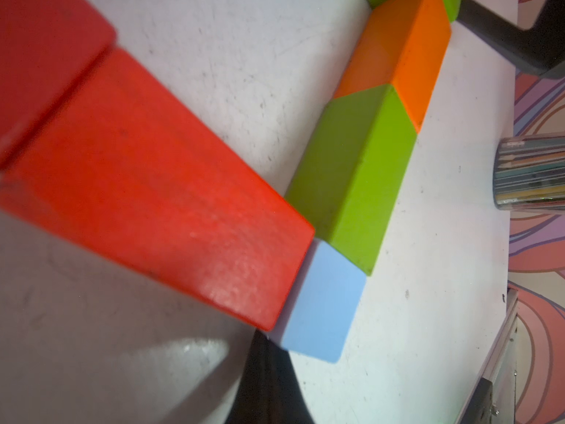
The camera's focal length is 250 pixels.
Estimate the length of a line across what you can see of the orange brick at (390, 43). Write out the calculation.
Actual span ≈ 3.6 cm
Opposite edges: (363, 32), (440, 64)
Span in pixels = sqrt((440 - 363)^2 + (64 - 32)^2) = 83 px
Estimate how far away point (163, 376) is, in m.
0.075
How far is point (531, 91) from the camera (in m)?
0.369
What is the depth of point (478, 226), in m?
0.265
